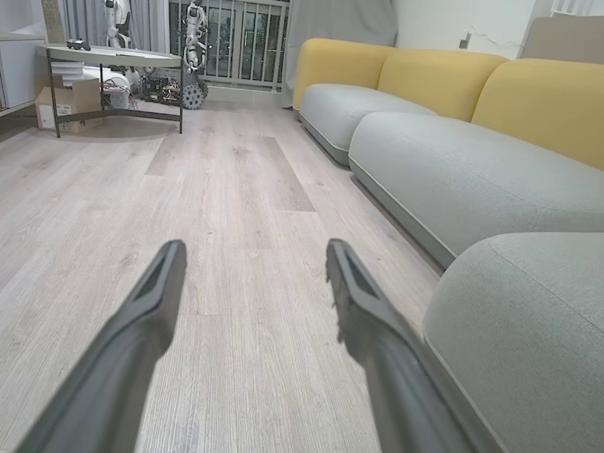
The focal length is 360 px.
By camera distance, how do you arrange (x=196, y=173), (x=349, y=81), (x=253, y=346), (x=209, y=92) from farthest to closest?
1. (x=209, y=92)
2. (x=349, y=81)
3. (x=196, y=173)
4. (x=253, y=346)

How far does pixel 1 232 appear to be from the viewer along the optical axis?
3.280 ft

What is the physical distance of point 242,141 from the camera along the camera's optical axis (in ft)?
7.442

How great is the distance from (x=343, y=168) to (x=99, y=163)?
1260 millimetres

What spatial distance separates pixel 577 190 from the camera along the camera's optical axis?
3.122 feet

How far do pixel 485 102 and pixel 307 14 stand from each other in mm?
2255

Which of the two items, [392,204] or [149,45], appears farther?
[149,45]

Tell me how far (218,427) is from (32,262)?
70.3cm

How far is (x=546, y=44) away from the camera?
185.9 centimetres

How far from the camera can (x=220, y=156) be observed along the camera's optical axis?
6.330 feet

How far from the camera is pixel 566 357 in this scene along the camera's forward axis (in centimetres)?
47.0

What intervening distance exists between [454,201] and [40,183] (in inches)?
59.57

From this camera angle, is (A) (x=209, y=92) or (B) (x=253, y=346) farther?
(A) (x=209, y=92)

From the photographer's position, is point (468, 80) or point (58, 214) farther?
point (468, 80)

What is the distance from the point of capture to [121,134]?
207.8cm

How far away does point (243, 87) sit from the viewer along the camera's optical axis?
3.807m

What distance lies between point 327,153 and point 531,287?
1.812 meters

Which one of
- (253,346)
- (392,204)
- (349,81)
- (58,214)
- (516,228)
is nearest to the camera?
(253,346)

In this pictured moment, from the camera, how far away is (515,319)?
54.2 centimetres

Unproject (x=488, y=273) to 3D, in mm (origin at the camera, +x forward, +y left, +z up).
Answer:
(609, -297, -73)

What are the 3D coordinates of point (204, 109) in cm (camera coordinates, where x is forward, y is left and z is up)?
(305.0, 86.3, 103.5)

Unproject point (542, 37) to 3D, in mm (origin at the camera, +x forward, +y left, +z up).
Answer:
(1876, -1237, 973)

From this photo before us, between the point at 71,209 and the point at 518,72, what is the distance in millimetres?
1949
